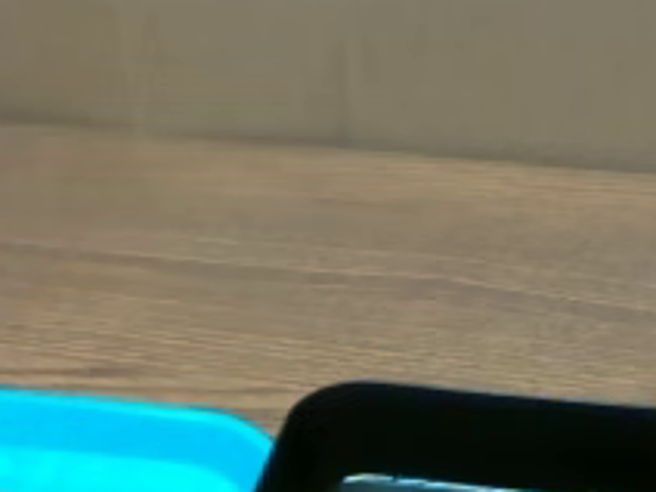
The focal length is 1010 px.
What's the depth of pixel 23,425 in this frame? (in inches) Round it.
16 inches
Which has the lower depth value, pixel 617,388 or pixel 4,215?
Pixel 617,388
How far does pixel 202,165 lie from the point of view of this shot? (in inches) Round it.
25 inches
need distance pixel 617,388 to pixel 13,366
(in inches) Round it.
10 inches
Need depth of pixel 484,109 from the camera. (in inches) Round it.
24 inches
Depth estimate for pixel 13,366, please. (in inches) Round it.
18 inches
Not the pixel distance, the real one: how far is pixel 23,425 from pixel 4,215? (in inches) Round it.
8 inches
